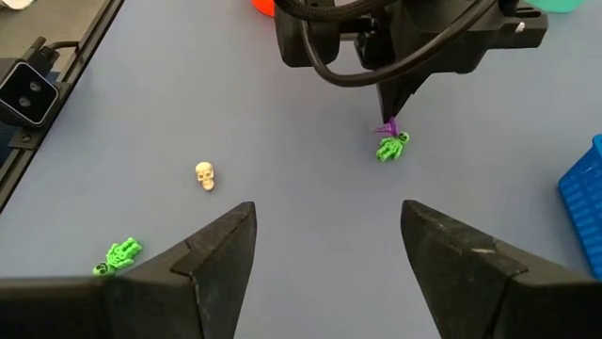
Q: To set a block down between the green skeleton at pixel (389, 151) and the cream skull in the image, which side of the cream skull should it go on, left or right?
A. left
B. right
A: B.
Q: To push the cream skull toward the green skeleton, should I put my hand on the left or right side of the cream skull, as seen from the camera?
A. left
B. right
A: A.
